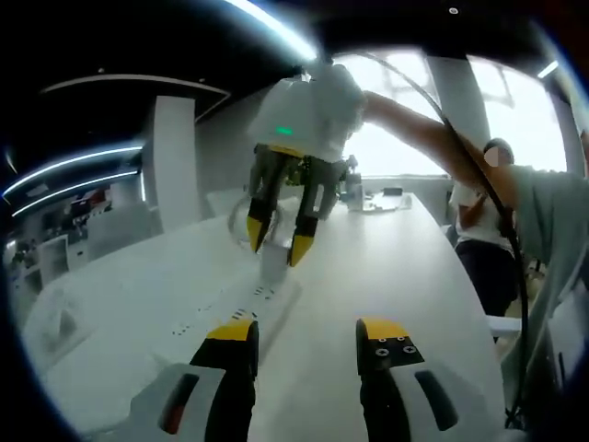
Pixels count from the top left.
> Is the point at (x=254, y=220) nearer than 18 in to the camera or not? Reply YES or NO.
YES
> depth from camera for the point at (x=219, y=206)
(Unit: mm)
1394 mm
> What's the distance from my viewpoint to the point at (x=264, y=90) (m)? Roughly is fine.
2.19 m
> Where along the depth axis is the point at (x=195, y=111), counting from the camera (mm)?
2494 mm
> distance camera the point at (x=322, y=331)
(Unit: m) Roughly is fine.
0.18 m
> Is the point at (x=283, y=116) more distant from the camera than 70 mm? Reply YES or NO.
YES
